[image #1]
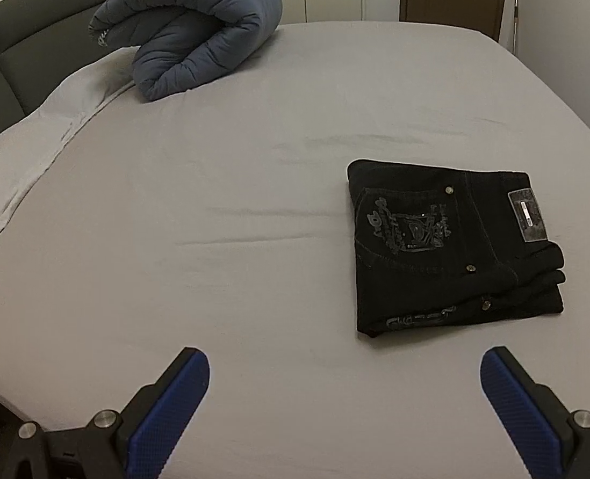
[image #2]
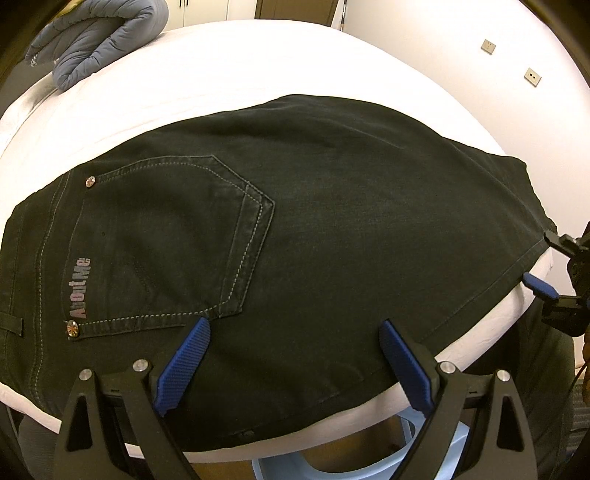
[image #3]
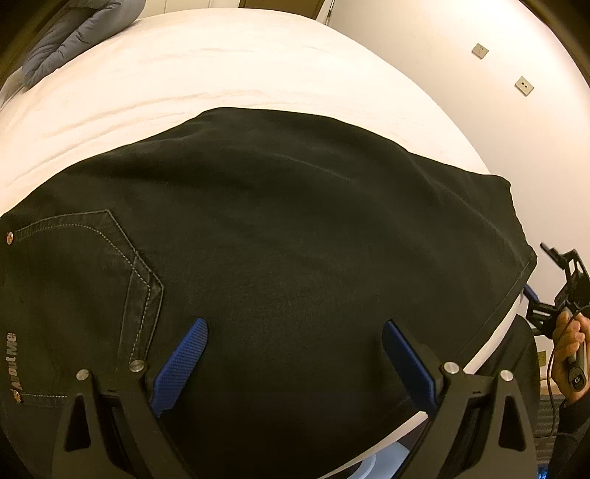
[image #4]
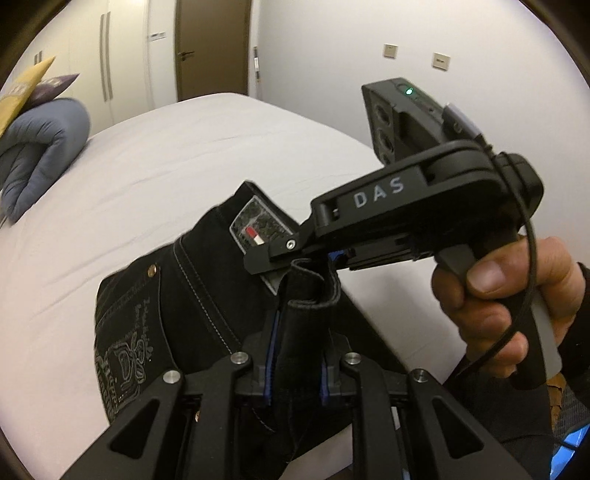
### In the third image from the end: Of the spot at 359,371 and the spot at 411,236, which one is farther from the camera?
The spot at 411,236.

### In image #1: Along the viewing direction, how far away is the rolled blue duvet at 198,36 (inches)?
About 33.3 inches from the camera.

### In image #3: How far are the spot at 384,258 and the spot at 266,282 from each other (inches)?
Approximately 3.5 inches.

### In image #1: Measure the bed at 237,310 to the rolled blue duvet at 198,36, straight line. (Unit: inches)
My estimate is 34.6 inches.

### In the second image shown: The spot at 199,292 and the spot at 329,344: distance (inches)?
About 3.4 inches.

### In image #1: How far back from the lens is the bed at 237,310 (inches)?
The camera is 13.7 inches from the bed at 237,310.

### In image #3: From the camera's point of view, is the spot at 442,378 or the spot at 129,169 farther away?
The spot at 129,169.

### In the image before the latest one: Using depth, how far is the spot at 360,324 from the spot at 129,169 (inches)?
approx 8.6 inches

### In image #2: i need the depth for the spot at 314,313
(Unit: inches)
5.4 inches.

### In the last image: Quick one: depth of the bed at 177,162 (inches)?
I'd say 16.9 inches.

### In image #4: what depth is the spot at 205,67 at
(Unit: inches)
Maybe 68.5 inches.

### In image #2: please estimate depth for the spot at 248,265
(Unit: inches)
I'd say 5.7 inches.

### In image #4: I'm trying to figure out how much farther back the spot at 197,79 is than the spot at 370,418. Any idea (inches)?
My estimate is 68.4 inches.

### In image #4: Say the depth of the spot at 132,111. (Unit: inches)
Roughly 58.3 inches from the viewpoint.

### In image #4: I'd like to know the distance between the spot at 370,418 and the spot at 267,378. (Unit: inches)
Just about 1.5 inches.

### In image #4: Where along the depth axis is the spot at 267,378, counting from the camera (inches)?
2.8 inches.

